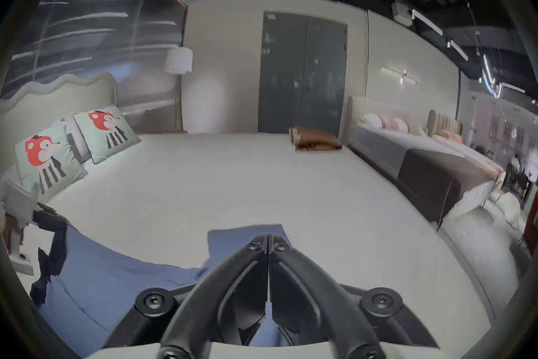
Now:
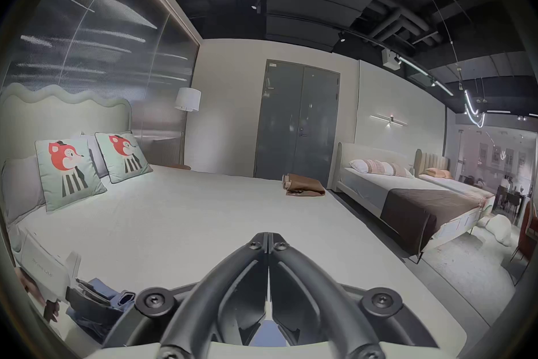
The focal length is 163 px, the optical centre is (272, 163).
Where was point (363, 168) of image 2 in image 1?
[376, 123]
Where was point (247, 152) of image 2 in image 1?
[249, 111]
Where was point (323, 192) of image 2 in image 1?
[338, 146]
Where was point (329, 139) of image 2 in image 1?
[338, 93]
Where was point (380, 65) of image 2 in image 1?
[390, 17]
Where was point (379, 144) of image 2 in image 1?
[392, 101]
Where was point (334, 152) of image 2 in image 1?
[344, 106]
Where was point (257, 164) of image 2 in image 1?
[261, 120]
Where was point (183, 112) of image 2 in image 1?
[176, 77]
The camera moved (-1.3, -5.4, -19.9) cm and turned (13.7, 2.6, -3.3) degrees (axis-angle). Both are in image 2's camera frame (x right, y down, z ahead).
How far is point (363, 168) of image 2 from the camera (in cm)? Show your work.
Same point in image 1: (376, 123)
Lens distortion: too large to triangulate
Depth by eye ≈ 245.6 cm
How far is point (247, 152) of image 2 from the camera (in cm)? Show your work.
Same point in image 1: (249, 111)
Lens distortion: small
Without the rotation = (249, 111) rotated by (-13.7, -2.6, 3.3) degrees = (244, 150)
Disparity in x = 244 - 247 = -3 px, too small to triangulate
Depth by eye ≈ 292.3 cm
